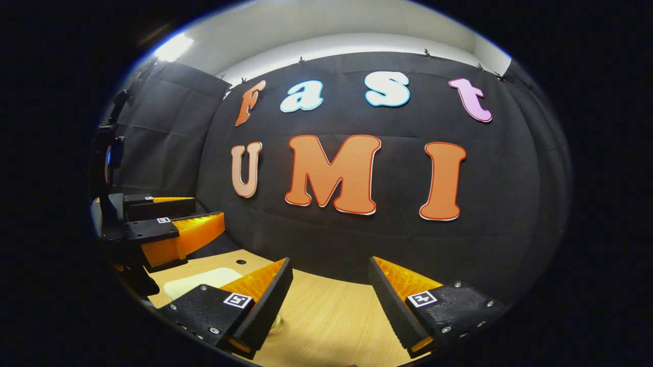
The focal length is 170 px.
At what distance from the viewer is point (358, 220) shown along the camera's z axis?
54.5 cm

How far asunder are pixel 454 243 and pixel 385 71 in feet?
2.783

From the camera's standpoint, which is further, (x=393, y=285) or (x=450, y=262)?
(x=450, y=262)

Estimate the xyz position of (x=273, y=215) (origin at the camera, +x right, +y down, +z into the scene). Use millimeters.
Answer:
(-239, 133, 673)

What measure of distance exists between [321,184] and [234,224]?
0.573 metres

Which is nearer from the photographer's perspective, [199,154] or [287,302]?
[287,302]

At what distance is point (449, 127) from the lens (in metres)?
0.431

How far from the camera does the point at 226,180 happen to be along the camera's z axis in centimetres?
79.3

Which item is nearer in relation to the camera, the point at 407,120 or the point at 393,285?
the point at 393,285

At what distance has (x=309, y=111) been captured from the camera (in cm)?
62.8

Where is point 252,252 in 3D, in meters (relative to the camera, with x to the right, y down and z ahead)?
(-0.400, 0.382, 0.736)

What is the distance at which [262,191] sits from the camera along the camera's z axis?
0.693 m

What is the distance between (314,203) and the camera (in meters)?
0.601

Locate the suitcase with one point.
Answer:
[201,280]

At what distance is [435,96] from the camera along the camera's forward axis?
1.445 feet

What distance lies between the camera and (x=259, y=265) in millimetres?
654

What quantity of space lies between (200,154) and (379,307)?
140.4cm

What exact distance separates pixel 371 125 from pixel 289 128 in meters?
0.351
